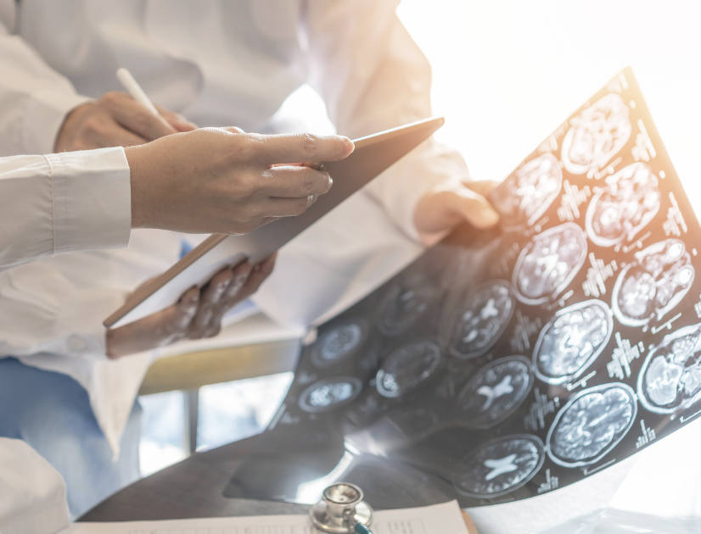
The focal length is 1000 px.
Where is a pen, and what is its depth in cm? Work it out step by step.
Pixel: (135, 90)
Opposite edges: (117, 69), (157, 114)
Size in the image = √((157 − 117)² + (114 − 69)²) = 60 px
Actual size ≈ 5.2 cm
Distance = focal length × actual size / size in the image = 1000 × 5.2 / 60 = 86.7 cm
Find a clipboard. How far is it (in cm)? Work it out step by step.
Pixel: (273, 231)
Opposite edges: (105, 325), (444, 119)
Size in the image = √((444 − 105)² + (325 − 119)²) = 397 px
Actual size ≈ 30.6 cm
Distance = focal length × actual size / size in the image = 1000 × 30.6 / 397 = 77.1 cm
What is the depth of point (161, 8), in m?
1.013
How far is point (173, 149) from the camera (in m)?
0.642
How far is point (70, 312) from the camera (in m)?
0.926
